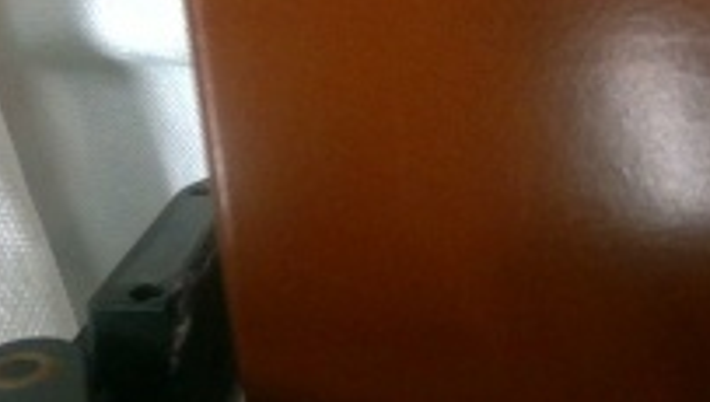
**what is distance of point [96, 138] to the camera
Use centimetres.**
12.4 cm

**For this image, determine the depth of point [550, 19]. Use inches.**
2.4 in

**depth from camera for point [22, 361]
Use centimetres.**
6.8 cm

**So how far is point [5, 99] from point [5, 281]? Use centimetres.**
3.3 cm

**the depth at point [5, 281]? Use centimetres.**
10.1 cm

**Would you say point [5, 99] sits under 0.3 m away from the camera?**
yes

